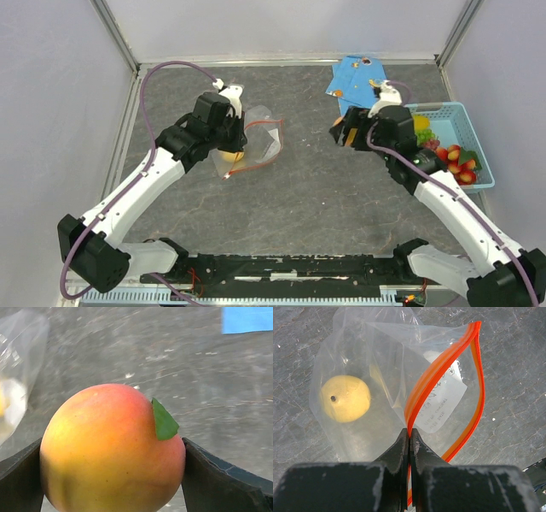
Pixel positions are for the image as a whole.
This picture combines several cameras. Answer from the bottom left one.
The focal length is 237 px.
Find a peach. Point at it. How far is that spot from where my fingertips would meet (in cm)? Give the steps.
Where the fingertips would meet: pixel (113, 440), depth ≈ 14.9 cm
Peach: pixel (112, 455), depth ≈ 10.4 cm
Ahead = object depth - fingertip depth = 10.4 - 14.9 = -4.5 cm
Right of the fingertips ≈ 0.0 cm
Down from the fingertips ≈ 0.2 cm
Total distance = √(ahead² + right² + down²) = √((-4.5)² + 0.0² + 0.2²) = 4.5 cm
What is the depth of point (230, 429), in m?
0.311
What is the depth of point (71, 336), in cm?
44.3
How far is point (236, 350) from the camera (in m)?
0.323
